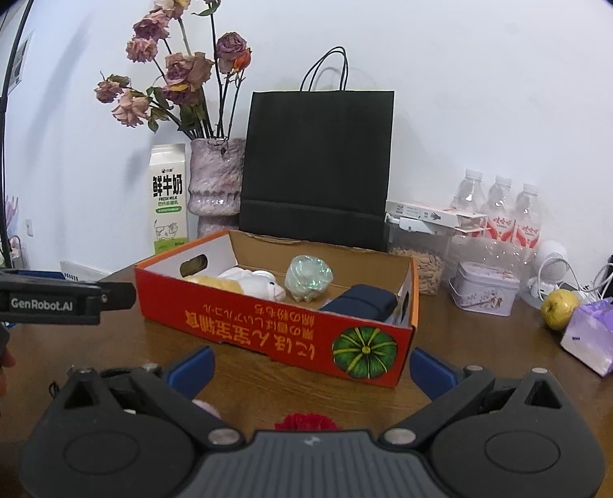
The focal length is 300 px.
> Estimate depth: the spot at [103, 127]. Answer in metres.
0.725 meters
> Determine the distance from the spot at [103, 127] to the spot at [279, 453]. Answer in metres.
1.024 meters
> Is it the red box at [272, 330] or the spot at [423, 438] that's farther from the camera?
The red box at [272, 330]
